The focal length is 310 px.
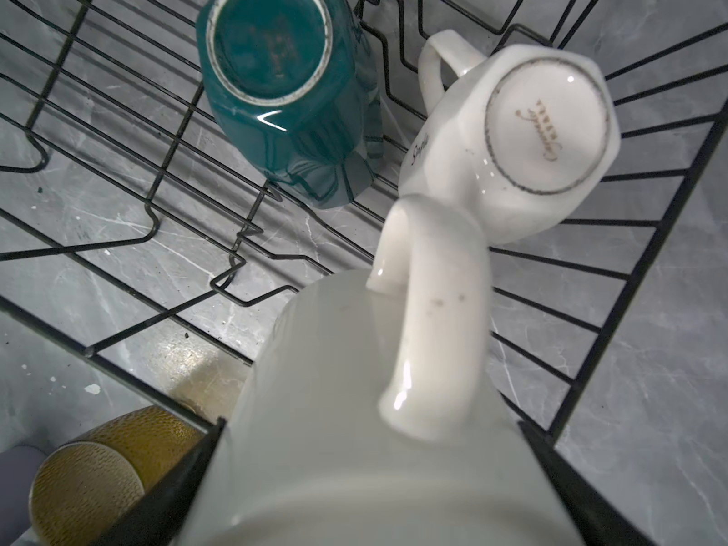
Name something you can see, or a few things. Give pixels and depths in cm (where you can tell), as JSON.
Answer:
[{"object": "white ceramic mug", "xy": [527, 137], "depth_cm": 10.9}, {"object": "tall cream ceramic mug", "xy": [338, 401]}, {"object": "dark-green glazed mug", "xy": [285, 94], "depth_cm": 11.0}]

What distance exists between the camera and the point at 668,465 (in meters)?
0.248

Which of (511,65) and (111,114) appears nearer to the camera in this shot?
(511,65)

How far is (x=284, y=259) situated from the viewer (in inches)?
10.00

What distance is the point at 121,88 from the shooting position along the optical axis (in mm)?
254

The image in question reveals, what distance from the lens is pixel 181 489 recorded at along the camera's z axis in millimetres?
70

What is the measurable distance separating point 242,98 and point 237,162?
0.156m

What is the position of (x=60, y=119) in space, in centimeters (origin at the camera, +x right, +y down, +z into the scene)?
(-25.5, -12.1, 25.9)

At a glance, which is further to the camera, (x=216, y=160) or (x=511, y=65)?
(x=216, y=160)

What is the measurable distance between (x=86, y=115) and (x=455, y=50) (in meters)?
0.299

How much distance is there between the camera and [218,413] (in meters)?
0.266

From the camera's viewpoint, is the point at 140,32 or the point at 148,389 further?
the point at 140,32

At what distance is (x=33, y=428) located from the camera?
0.275 metres

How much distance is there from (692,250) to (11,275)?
56.6 cm

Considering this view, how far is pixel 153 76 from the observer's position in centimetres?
25.2

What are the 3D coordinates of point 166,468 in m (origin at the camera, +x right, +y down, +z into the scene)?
(-0.132, 0.122, 0.210)

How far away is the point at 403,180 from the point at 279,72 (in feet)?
0.274

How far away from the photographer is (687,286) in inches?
9.47
